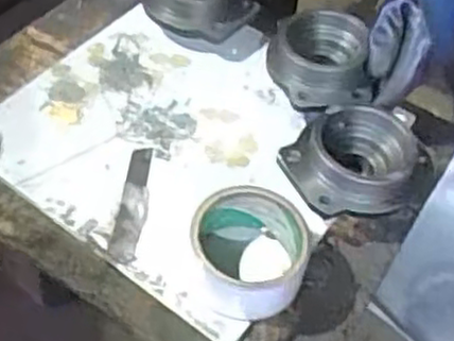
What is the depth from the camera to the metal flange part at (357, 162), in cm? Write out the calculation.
Edge pixels: (277, 160), (419, 160)
Physical size across the view ≈ 11.8 cm
Size in the image = 419 - 277 = 142 px
Focal length ≈ 770 px
Distance = focal length · physical size / size in the image = 770 · 11.8 / 142 = 64.0 cm
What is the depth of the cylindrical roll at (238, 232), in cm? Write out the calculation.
Edge pixels: (250, 186), (250, 323)
Physical size across the view ≈ 10.4 cm
Size in the image = 323 - 186 = 137 px
Distance = focal length · physical size / size in the image = 770 · 10.4 / 137 = 58.5 cm
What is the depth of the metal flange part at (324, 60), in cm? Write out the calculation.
Edge pixels: (265, 60), (367, 60)
Physical size across the view ≈ 9.4 cm
Size in the image = 367 - 265 = 102 px
Distance = focal length · physical size / size in the image = 770 · 9.4 / 102 = 71.0 cm
